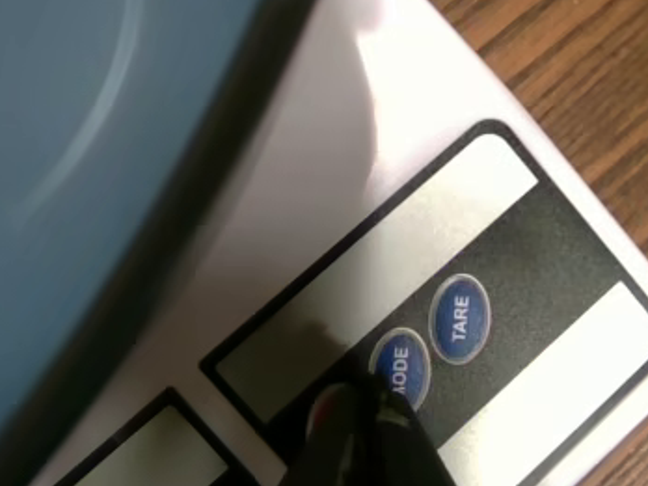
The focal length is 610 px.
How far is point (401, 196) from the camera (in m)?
0.107
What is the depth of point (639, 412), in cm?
11.1
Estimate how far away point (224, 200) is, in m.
0.104
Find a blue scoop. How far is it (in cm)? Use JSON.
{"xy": [41, 17], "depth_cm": 9.8}
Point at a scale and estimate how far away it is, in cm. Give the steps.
Location: (418, 252)
Endpoints: (198, 241), (589, 469)
Size in the image = √((589 - 198)² + (469 - 241)²) = 453 px
Actual size ≈ 8.1 cm
Depth = focal length · actual size / size in the image = 610 · 8.1 / 453 = 10.9 cm
